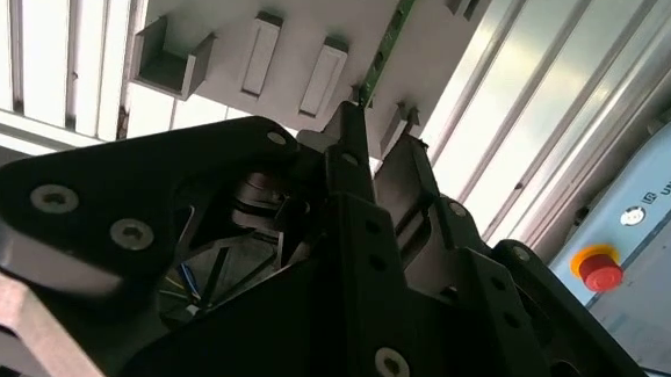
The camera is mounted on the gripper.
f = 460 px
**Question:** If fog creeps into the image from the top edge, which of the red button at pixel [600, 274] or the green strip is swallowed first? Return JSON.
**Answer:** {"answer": "the green strip"}

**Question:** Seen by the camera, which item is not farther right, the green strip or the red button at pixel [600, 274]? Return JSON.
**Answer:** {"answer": "the green strip"}

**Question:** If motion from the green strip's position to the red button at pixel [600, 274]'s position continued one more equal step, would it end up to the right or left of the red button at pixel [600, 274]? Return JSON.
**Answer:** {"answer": "right"}

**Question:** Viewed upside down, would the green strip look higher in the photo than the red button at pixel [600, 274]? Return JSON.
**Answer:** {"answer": "no"}

